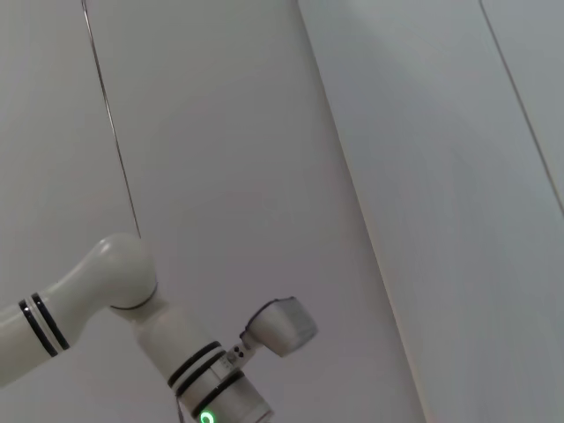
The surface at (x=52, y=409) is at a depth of 75.6 cm.
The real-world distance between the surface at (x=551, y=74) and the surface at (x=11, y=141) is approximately 74.1 cm.
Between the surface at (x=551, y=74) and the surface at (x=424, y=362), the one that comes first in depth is the surface at (x=551, y=74).
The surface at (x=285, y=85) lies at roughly 94.8 cm from the camera.
